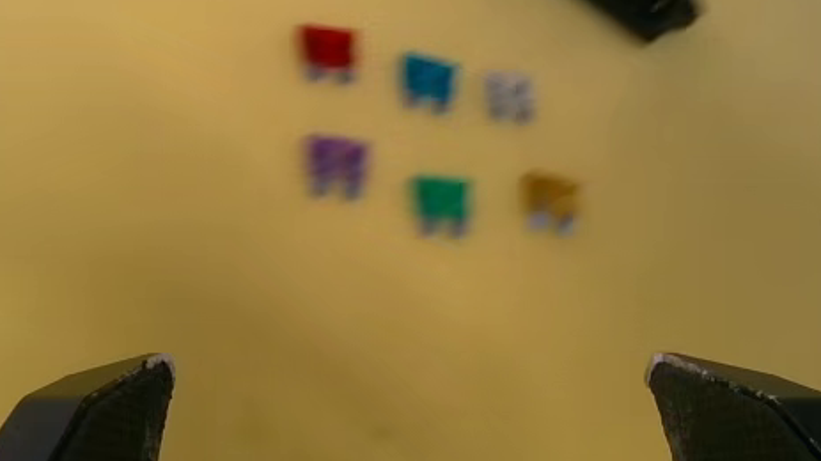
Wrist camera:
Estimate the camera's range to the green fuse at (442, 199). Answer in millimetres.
211
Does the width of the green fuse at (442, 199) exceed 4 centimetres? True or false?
False.
